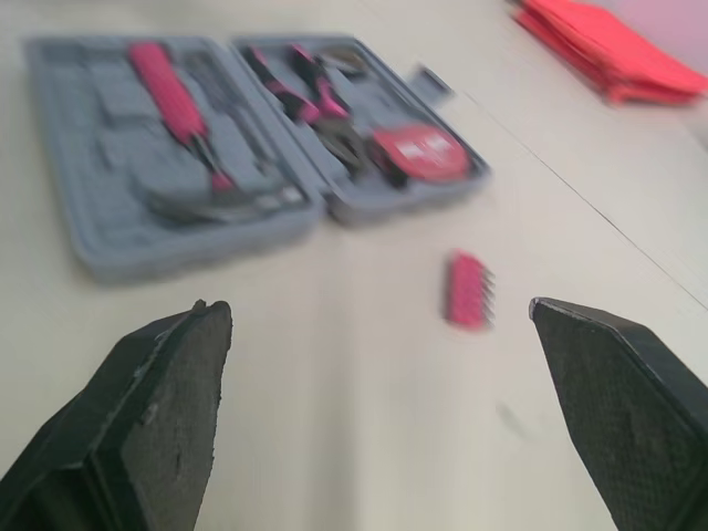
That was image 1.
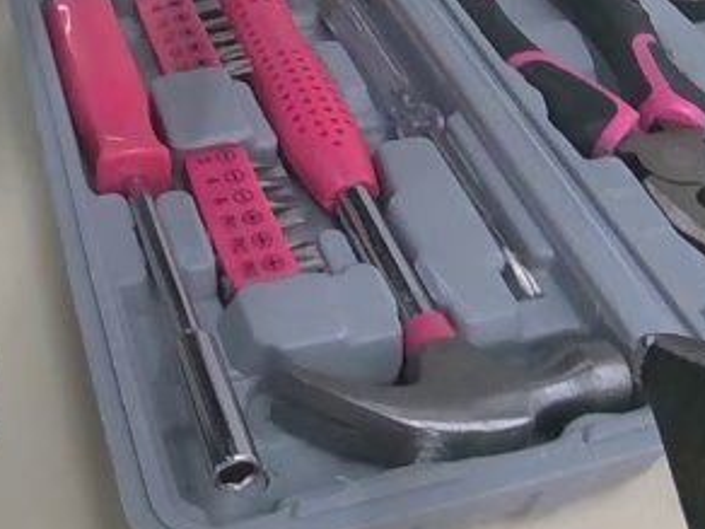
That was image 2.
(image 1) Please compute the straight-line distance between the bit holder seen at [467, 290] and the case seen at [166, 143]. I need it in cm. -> Around 19.2 cm
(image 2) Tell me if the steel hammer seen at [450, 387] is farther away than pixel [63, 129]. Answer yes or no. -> No
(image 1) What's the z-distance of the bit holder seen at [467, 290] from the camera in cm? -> Around 22.9 cm
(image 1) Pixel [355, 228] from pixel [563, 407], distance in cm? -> Around 17.6 cm
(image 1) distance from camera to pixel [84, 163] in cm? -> Around 22.5 cm
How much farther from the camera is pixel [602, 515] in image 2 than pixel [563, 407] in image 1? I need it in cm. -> 11.1 cm
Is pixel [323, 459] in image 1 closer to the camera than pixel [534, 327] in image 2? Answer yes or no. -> Yes
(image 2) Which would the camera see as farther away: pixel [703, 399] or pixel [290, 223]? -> Pixel [290, 223]
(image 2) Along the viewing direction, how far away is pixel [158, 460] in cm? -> Around 18.0 cm
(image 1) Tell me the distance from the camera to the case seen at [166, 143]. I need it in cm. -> Around 25.2 cm
